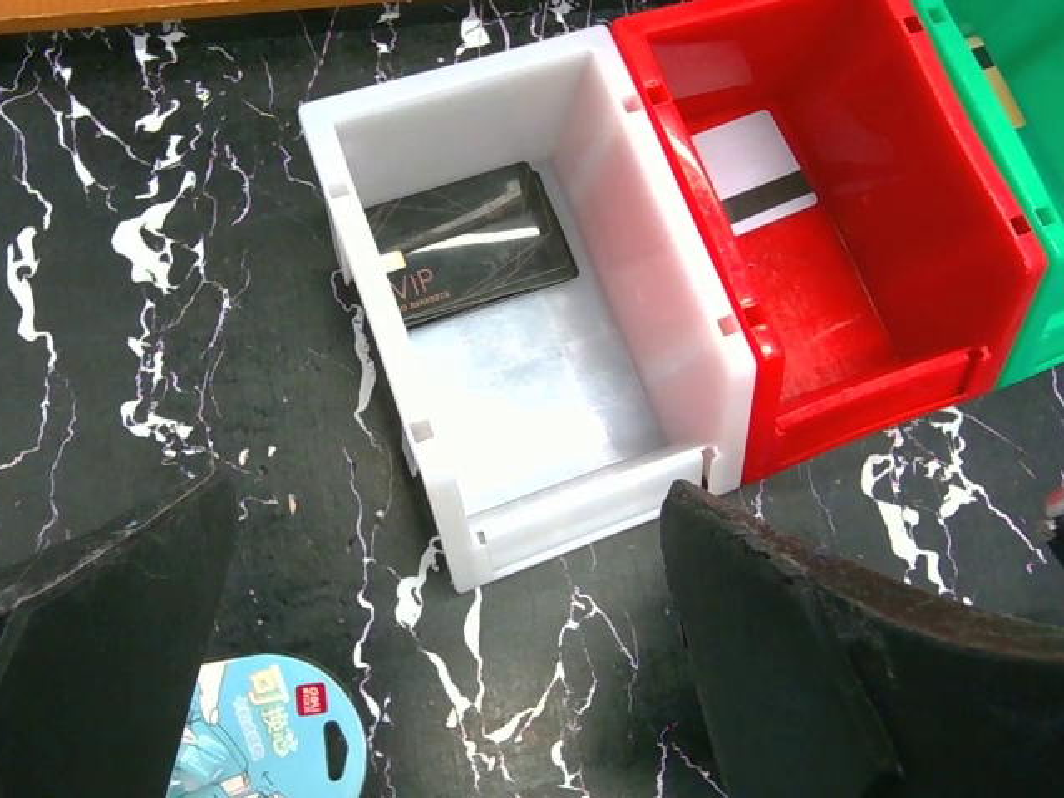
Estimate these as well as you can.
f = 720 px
Should a centred tool travel away from or towards the left side of the frame to grab the red bin located at x=852, y=200?
away from

Is the red bin located at x=852, y=200 closer to the image's right edge than to its left edge?
yes

